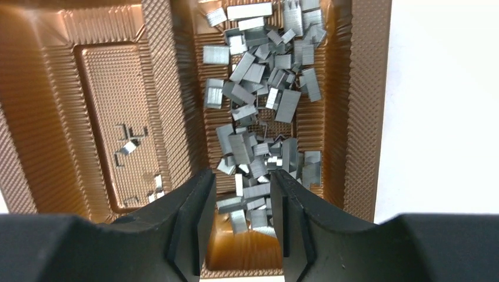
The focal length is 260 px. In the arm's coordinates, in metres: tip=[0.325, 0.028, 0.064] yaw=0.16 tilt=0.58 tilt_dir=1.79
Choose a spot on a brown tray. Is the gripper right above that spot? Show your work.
Brown tray: at (105, 71)
Going straight down, the gripper lands at: (245, 144)
Gap right in the image ~ -0.107 m
Gap up in the image ~ 0.055 m
Image right, in the arm's axes = (cos(yaw), sin(yaw)) = (cos(0.16), sin(0.16)) = (0.987, 0.159)
Image up, in the arm's axes = (-sin(yaw), cos(yaw)) = (-0.159, 0.987)
Move = gap right * image right + gap up * image up = -0.107 * (0.987, 0.159) + 0.055 * (-0.159, 0.987) = (-0.114, 0.037) m
Target = tip + move = (0.325, 0.028) + (-0.114, 0.037) = (0.211, 0.065) m
Length of the move = sqrt((-0.114)**2 + 0.037**2) = 0.120 m
Lined up (within 0.02 m)? 0.120 >= 0.02, so no
